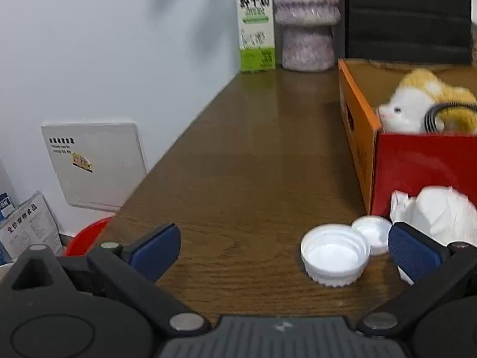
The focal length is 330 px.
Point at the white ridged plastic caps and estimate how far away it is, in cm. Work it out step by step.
Position in the image: (334, 256)
Opposite edges: (300, 255), (370, 255)
Span in pixels = 370 − 300 = 70 px
Actual span ≈ 4.1 cm
Depth = focal length × actual span / span in pixels = 330 × 4.1 / 70 = 19.3 cm
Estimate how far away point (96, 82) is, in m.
0.84
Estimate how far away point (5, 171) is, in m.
1.06
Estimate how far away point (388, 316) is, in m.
0.06
